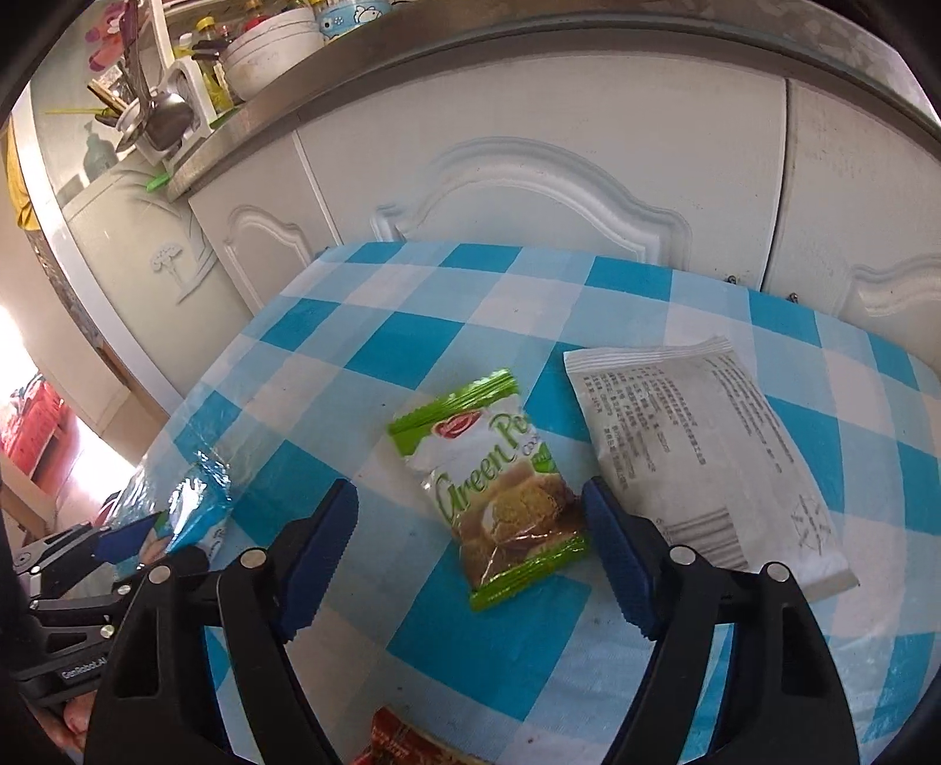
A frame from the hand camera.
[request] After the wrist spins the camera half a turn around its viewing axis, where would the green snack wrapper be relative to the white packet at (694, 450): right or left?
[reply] right
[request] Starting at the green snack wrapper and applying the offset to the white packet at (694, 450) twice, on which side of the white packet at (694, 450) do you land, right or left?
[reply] right
